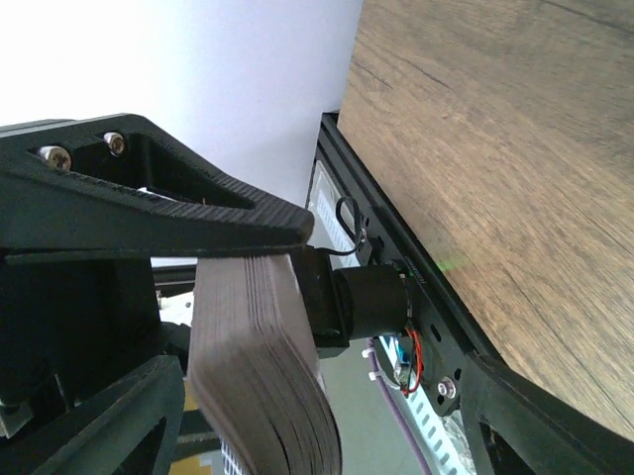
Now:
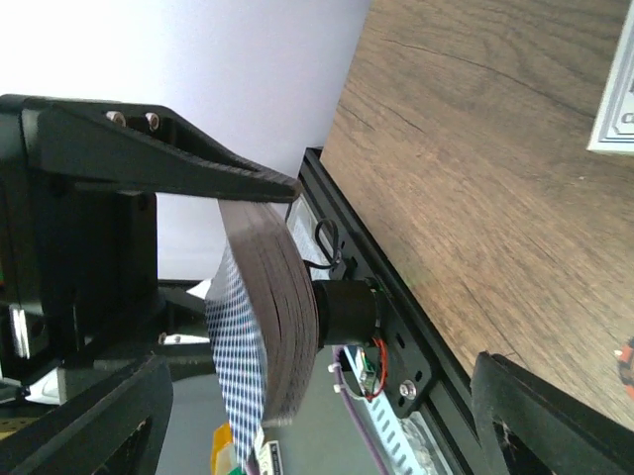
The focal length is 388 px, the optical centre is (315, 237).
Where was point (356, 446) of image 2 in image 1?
[396, 435]
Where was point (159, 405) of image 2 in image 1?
on the gripper
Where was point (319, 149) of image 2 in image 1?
[336, 114]
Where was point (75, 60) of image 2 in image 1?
[61, 49]
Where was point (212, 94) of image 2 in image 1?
[211, 67]
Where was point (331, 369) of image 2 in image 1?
[365, 354]
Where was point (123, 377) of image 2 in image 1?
on the gripper
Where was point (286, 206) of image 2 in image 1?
[308, 178]
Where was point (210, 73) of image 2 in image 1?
[206, 44]
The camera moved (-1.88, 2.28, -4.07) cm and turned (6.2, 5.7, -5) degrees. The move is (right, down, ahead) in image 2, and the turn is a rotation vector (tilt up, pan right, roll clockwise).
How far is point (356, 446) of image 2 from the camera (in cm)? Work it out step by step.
In image 1: (396, 435)
Lens distortion: small
Without the rotation = (396, 435) rotated by (-6.2, -5.7, 5) degrees = (340, 493)
Parallax in y = 493 - 446 = 47 px
Pixels from centre = 493 - 237 = 256 px
Depth = (focal length * move down - pixels from centre * move ahead) / parallax = (388 * 2.28 - 256 * (-4.07)) / 47 = (884.64 - (-1041.92)) / 47 = 1926.56 / 47 = 41.0 cm
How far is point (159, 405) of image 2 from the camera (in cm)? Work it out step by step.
In image 1: it moves with the camera, so can't triangulate
Estimated depth ~ 8.9 cm
